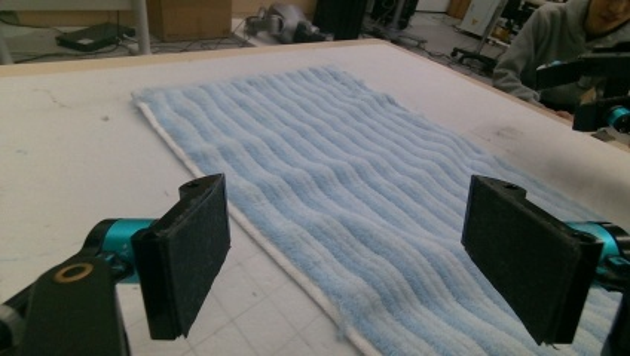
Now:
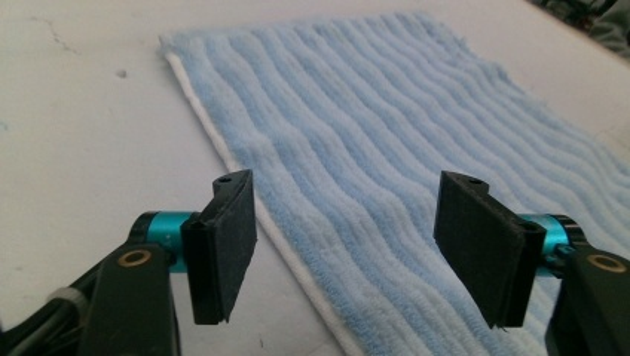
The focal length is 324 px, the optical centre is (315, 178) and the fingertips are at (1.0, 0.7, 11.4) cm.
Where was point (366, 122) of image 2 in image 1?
[285, 134]
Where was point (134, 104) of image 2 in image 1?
[116, 135]
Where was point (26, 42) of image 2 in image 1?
[32, 104]
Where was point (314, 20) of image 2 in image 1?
[246, 76]
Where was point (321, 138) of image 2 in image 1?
[252, 144]
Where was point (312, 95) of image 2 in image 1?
[246, 121]
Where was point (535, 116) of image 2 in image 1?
[414, 123]
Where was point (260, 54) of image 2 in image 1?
[206, 98]
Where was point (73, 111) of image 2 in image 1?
[72, 142]
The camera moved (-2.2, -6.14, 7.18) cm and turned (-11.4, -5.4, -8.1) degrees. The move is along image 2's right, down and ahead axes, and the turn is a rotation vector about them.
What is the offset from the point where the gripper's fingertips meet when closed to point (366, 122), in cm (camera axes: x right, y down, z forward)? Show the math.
Same point in image 1: (285, 134)
Lens distortion: small
Without the rotation = (285, 134) rotated by (11.4, 5.4, 8.1) degrees = (326, 64)
Disparity in y = 64 - 122 = -58 px
Pixels from centre = 64 - 178 = -114 px
Depth = (focal length · move down - pixels from centre · move ahead) / disparity = (324 · (-6.14) - (-114) · 7.18) / (-58) = (-1989.36 - (-818.52)) / (-58) = -1170.84 / (-58) = 20.2 cm
Right of the camera = (x - centre x) · depth / focal length = (366 - 315) · 20.2 / 324 = 3.2 cm
Down from the camera = (y - centre y) · depth / focal length = (122 - 178) · 20.2 / 324 = -3.5 cm
From the fingertips = (right, down, depth) - fingertips = (3.2, -3.5, 20.2) - (1.0, 0.7, 11.4) = (2.2, -4.2, 8.8) cm
Would the fingertips close on that exact spot? no
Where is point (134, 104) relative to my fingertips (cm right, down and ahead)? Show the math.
Same point in image 1: (116, 135)
Lens distortion: small
Without the rotation = (116, 135) rotated by (11.4, 5.4, 8.1) degrees = (159, 45)
Disparity in y = 45 - 104 = -59 px
Pixels from centre = 45 - 178 = -133 px
Depth = (focal length · move down - pixels from centre · move ahead) / disparity = (324 · (-6.14) - (-133) · 7.18) / (-59) = (-1989.36 - (-954.94)) / (-59) = -1034.42 / (-59) = 17.5 cm
Right of the camera = (x - centre x) · depth / focal length = (134 - 315) · 17.5 / 324 = -9.8 cm
Down from the camera = (y - centre y) · depth / focal length = (104 - 178) · 17.5 / 324 = -4.0 cm
From the fingertips = (right, down, depth) - fingertips = (-9.8, -4.0, 17.5) - (1.0, 0.7, 11.4) = (-10.8, -4.7, 6.1) cm
Would the fingertips close on that exact spot? no
